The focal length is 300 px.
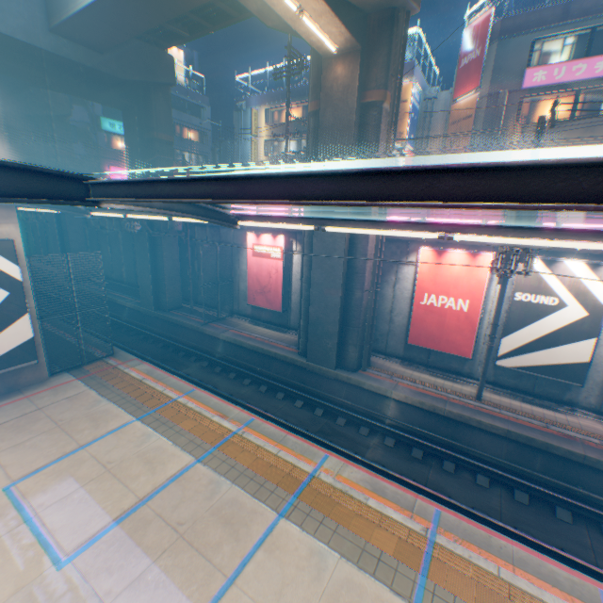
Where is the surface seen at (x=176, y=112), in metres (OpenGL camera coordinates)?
(-15.57, 23.55, -37.59)

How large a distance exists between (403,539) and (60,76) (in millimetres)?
22619

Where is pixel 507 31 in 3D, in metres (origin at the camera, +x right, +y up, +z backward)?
(12.51, 16.41, -18.33)

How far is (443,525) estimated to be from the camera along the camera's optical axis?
694 centimetres

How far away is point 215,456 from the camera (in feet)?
28.2

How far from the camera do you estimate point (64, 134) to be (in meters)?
25.1

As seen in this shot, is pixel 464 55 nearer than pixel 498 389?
No

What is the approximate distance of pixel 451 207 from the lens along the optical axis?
6.42 feet

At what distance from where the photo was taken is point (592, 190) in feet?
5.41

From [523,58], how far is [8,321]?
94.9 feet

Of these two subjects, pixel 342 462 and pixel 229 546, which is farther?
pixel 342 462

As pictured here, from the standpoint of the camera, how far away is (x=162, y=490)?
24.4 feet

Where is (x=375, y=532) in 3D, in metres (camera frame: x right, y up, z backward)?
(1.64, -5.13, -6.68)

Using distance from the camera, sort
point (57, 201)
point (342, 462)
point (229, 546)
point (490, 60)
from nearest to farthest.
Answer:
point (57, 201) < point (229, 546) < point (342, 462) < point (490, 60)

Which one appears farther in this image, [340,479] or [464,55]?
[464,55]

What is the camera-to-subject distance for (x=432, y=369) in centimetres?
1395

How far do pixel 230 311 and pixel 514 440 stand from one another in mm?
16561

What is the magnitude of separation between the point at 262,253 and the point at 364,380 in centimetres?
898

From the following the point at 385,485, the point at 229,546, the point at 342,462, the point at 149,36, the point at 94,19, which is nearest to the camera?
the point at 229,546

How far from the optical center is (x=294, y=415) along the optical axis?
12516 mm

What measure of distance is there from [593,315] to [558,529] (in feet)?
22.0

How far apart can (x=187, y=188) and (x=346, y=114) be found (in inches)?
399

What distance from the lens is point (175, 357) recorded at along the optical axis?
17.0 meters
